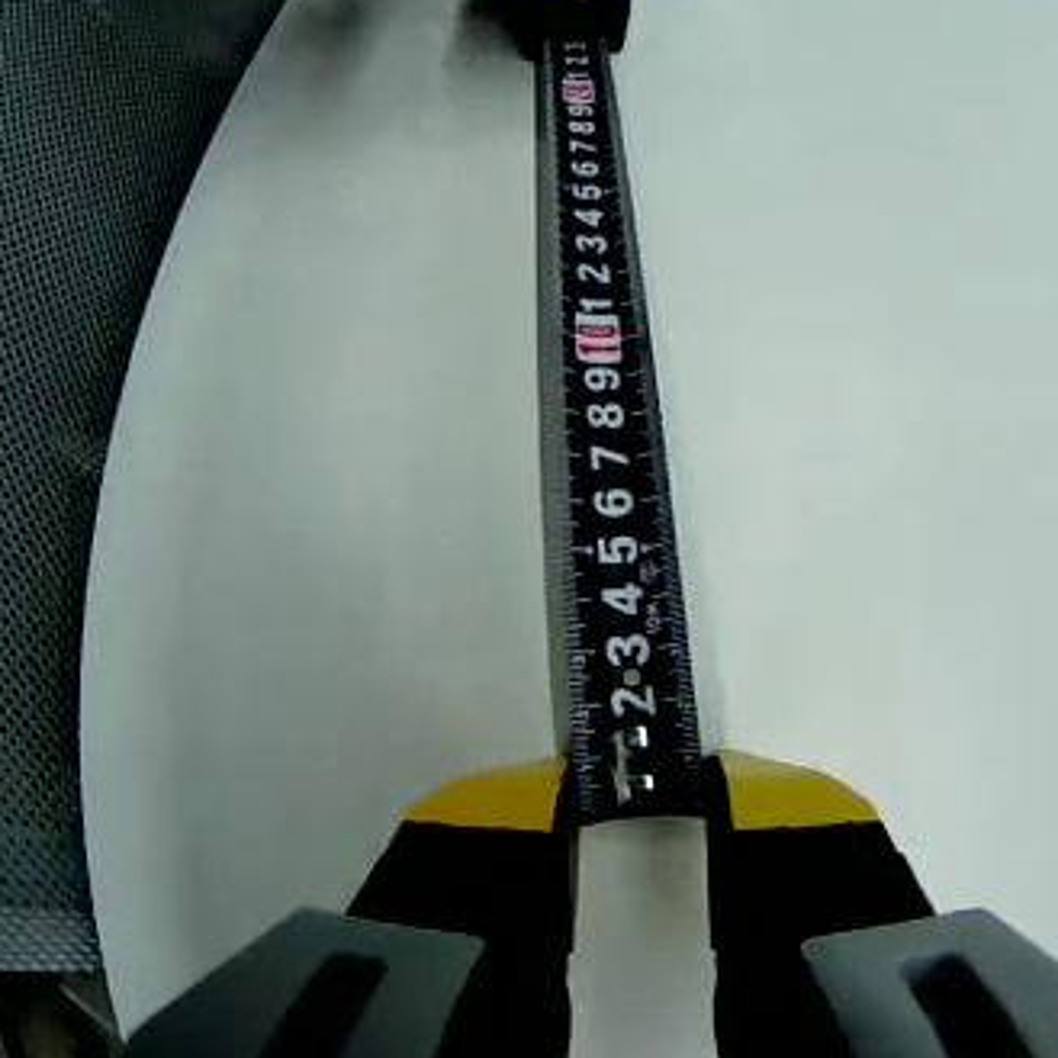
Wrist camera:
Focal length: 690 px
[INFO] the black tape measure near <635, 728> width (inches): 0.9
